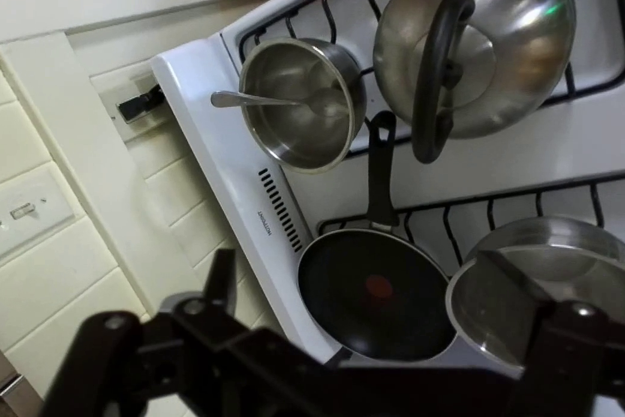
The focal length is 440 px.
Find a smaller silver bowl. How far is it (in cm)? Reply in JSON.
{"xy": [295, 136], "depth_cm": 61.3}
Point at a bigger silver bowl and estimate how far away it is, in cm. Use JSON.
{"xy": [592, 276], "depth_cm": 52.3}
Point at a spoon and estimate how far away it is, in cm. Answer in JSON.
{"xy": [266, 101], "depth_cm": 57.9}
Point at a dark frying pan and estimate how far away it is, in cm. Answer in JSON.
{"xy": [376, 294], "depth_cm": 72.3}
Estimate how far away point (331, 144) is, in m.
0.578
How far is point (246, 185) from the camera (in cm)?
68.9
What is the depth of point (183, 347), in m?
0.112
